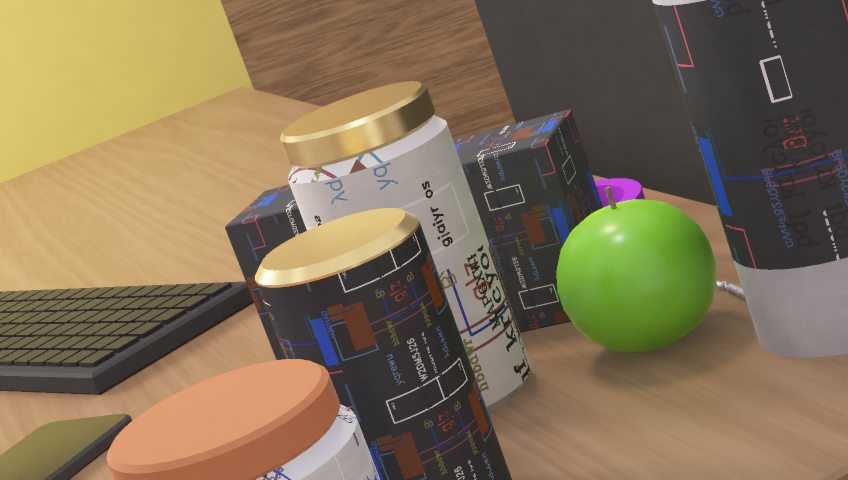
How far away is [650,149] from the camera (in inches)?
71.54

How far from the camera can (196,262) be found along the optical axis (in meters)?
1.26

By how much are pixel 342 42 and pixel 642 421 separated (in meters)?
3.24

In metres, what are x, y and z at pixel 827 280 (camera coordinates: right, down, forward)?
(0.162, 0.016, 0.708)

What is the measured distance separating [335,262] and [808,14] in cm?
20.7

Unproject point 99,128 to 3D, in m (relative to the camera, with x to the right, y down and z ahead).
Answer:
(-0.364, -0.125, 1.979)

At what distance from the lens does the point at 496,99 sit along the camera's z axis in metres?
3.92

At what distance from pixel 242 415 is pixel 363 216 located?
0.13 meters

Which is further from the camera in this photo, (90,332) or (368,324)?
(90,332)

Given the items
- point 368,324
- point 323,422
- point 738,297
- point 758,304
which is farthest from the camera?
point 738,297

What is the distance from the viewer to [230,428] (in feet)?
1.87

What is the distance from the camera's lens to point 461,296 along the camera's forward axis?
2.529ft

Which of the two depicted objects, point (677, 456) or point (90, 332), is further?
point (90, 332)

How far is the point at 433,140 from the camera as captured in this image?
76.3 cm

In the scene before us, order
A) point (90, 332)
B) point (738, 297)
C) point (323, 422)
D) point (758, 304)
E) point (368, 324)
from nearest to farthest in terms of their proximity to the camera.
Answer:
point (323, 422), point (368, 324), point (758, 304), point (738, 297), point (90, 332)

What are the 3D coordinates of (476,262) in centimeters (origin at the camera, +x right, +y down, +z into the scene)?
(2.3, 1.0, 77.7)

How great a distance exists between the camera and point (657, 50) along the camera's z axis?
1705 millimetres

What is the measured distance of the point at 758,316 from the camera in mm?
743

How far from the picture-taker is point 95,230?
4.943ft

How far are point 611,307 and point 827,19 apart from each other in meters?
0.16

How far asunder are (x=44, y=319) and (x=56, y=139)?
816 mm

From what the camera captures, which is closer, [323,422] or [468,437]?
[323,422]

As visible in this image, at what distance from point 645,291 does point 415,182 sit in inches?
4.31
